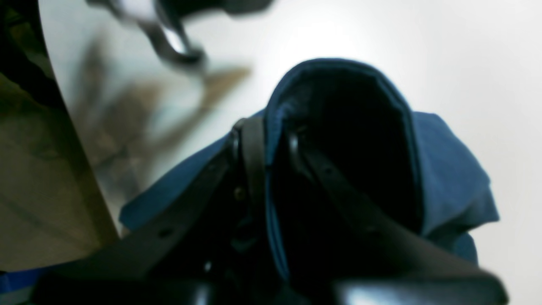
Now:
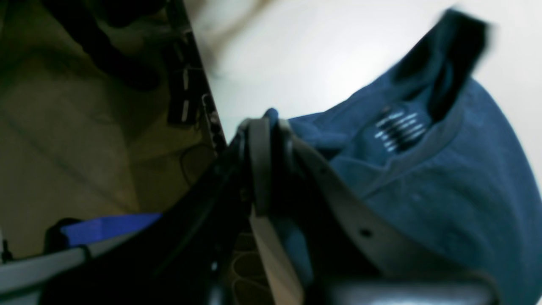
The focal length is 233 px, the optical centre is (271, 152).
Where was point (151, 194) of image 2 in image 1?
[111, 226]
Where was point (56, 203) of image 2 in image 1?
[7, 252]
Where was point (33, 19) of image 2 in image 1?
out of view
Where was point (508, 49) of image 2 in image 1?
[381, 46]
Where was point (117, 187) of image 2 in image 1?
[72, 224]
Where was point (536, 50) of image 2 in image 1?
[408, 43]
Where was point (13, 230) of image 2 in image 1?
out of view
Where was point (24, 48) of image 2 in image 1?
out of view
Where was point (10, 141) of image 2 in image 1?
out of view
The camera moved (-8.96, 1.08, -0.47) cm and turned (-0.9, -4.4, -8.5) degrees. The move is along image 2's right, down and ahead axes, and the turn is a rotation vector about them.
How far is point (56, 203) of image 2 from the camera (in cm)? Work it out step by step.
Match in image 1: (7, 252)
Lens distortion: too large to triangulate
Depth by eye: about 91.5 cm
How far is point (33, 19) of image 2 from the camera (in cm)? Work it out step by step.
Match in image 1: out of view, so can't triangulate
Depth by eye: about 102.2 cm
